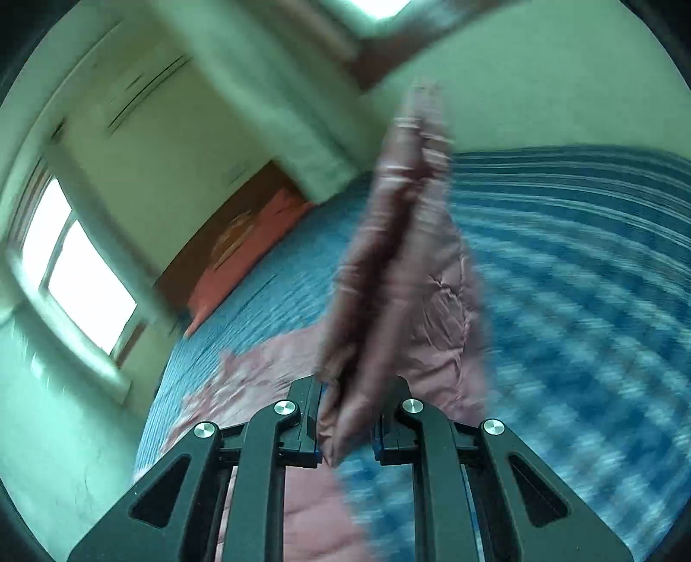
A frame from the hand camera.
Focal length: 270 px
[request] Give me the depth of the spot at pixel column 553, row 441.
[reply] Somewhere near 112 mm.
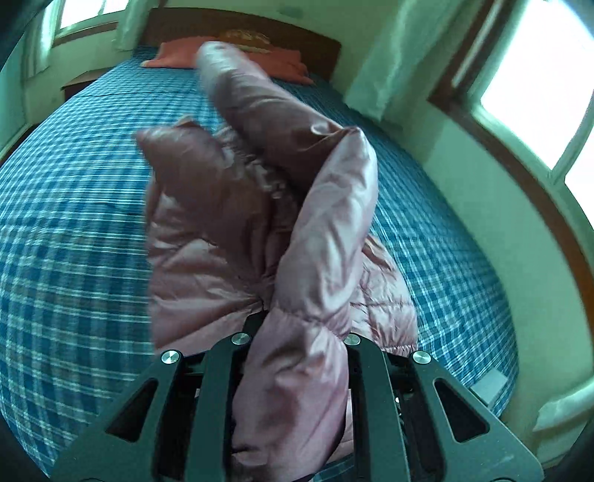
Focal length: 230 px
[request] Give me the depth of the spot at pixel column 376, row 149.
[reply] Somewhere near 744 mm.
